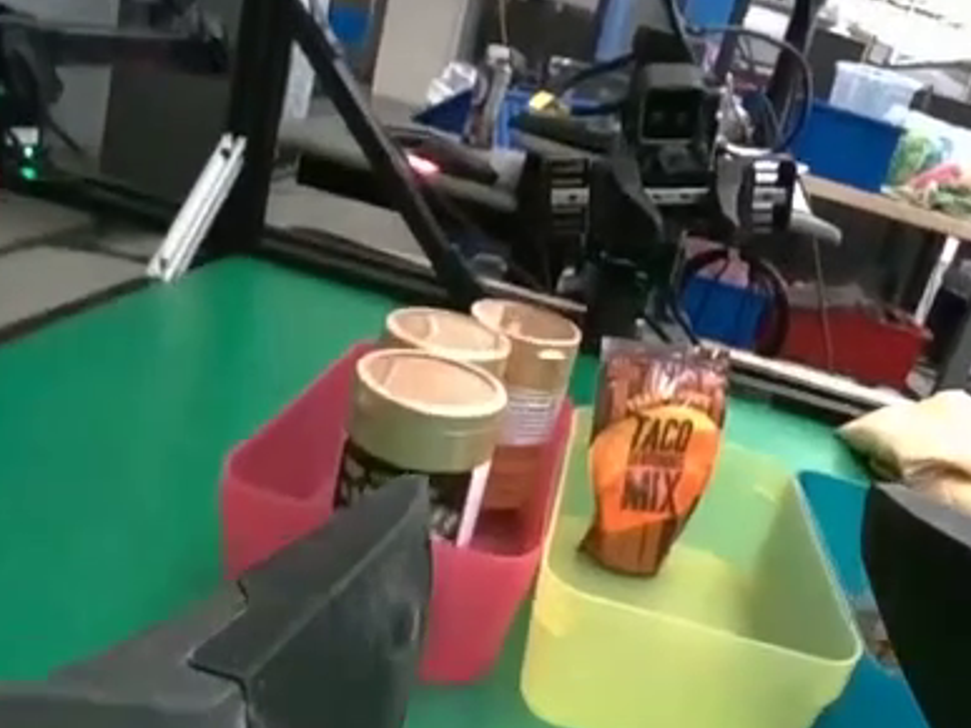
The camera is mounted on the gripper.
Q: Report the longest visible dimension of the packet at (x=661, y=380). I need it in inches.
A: approximately 4.6 inches
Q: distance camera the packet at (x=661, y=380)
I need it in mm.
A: approximately 385 millimeters
